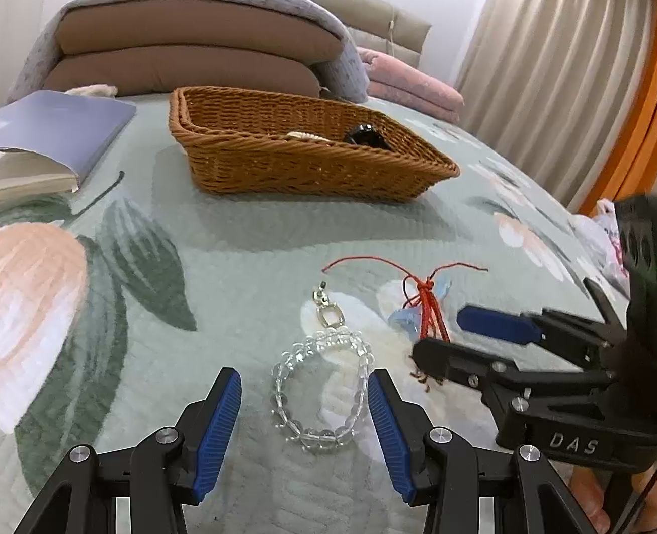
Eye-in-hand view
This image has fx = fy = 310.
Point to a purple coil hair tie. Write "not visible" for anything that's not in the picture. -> not visible
Pick the farther one: the surface at (482, 443) or the wicker basket at (313, 162). Write "not visible" for anything that's not in the picture. -> wicker basket at (313, 162)
